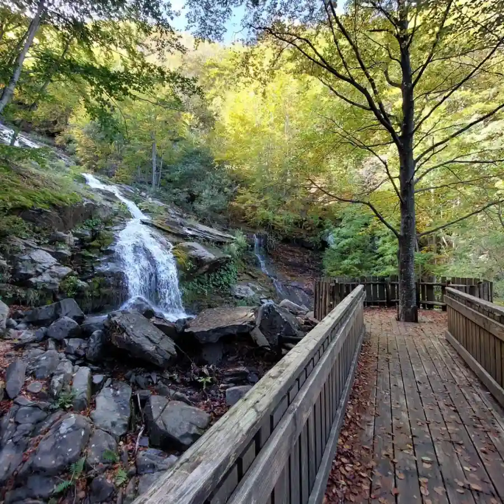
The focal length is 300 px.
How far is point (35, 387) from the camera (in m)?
4.230
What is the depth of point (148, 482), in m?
3.270
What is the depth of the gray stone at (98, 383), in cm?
474.2
